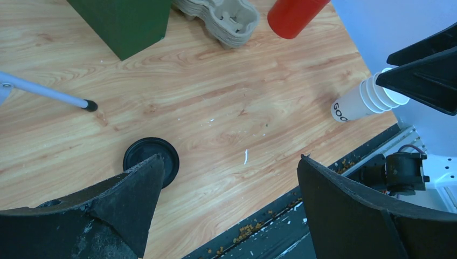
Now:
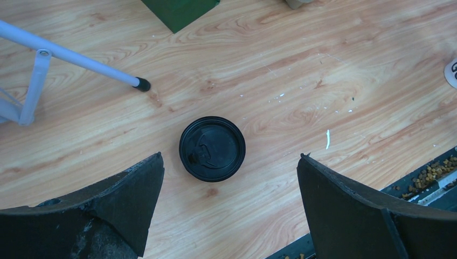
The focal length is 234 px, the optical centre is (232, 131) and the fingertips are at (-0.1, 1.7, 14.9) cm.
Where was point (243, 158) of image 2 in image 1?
[177, 171]
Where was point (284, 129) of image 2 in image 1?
[212, 148]
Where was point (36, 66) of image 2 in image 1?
[0, 95]
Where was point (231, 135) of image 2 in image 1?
[168, 153]
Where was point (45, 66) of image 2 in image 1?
[6, 95]
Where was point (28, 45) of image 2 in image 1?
out of view
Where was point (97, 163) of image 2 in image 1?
[40, 175]
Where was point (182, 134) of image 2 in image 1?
[126, 151]
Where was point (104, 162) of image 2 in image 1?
[48, 174]
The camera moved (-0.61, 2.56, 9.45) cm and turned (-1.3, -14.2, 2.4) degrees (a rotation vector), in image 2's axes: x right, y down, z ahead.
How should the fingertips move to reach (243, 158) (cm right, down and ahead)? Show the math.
In image 1: (177, 171)
Lens distortion: small
With the camera's turn undone = (177, 171) rotated by (1.3, 14.2, -2.4) degrees = (238, 166)
Disparity in y = 166 - 158 = 8 px, too small to triangulate
Depth by eye ~ 33.6 cm
Right of the camera = (x - centre x) * depth / focal length = (243 - 232) * 33.6 / 234 = 1.6 cm
Down from the camera = (y - centre y) * depth / focal length = (158 - 131) * 33.6 / 234 = 3.9 cm
Offset = (right, down, depth) - fingertips = (1.6, 3.9, 33.6) - (-0.1, 1.7, 14.9) = (1.7, 2.2, 18.7) cm
Would closing now pinch that exact spot? no
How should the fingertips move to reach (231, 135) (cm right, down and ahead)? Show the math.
In image 1: (168, 153)
Lens distortion: small
With the camera's turn undone = (168, 153) rotated by (1.3, 14.2, -2.4) degrees = (228, 148)
Disparity in y = 148 - 135 = 13 px
Pixels from centre = 148 - 131 = 17 px
Depth = (focal length * move down - pixels from centre * move ahead) / disparity = (234 * 2.56 - 17 * 9.45) / 13 = (599.04 - 160.65) / 13 = 438.39 / 13 = 33.7 cm
Right of the camera = (x - centre x) * depth / focal length = (231 - 232) * 33.7 / 234 = -0.1 cm
Down from the camera = (y - centre y) * depth / focal length = (135 - 131) * 33.7 / 234 = 0.6 cm
Offset = (right, down, depth) - fingertips = (-0.1, 0.6, 33.7) - (-0.1, 1.7, 14.9) = (0.0, -1.1, 18.8) cm
Would closing now pinch that exact spot? no
